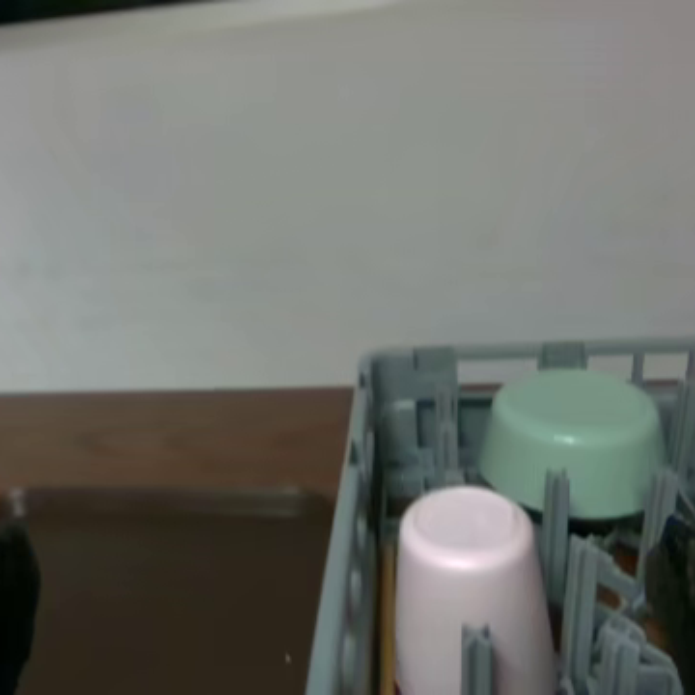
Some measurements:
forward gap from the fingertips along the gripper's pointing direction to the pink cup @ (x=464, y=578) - 0.12 m
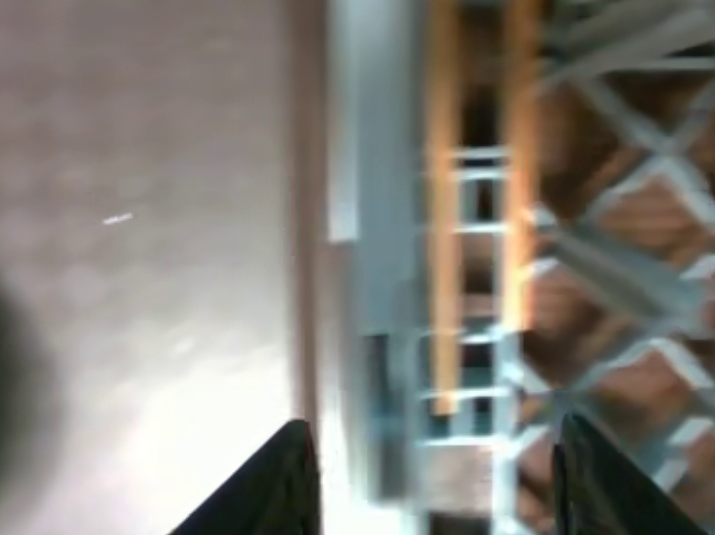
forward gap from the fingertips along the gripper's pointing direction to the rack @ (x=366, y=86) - 0.03 m
